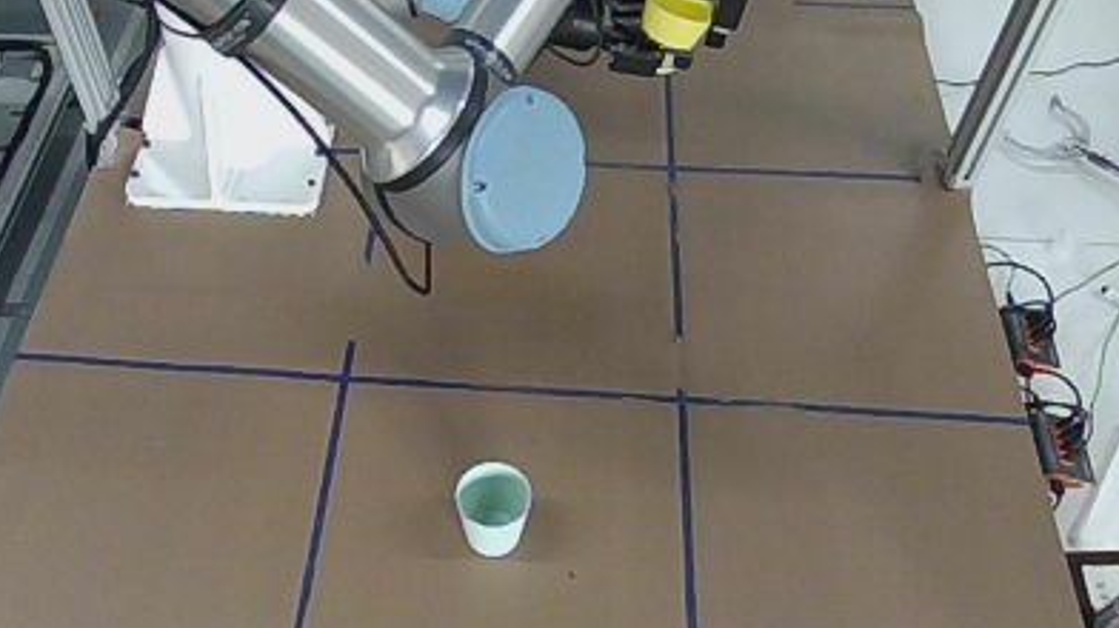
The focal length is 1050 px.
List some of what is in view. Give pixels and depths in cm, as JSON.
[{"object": "orange black connector strip", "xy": [1060, 435], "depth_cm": 128.3}]
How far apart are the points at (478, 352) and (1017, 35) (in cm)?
73.7
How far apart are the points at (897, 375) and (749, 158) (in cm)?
39.9
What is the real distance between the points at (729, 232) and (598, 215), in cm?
17.5
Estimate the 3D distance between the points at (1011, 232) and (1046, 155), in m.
0.19
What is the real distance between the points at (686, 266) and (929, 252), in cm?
32.1
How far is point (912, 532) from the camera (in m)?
1.14
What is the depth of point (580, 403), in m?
1.23
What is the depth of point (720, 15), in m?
1.08
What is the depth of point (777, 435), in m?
1.21
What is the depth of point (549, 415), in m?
1.23
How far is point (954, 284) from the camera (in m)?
1.35
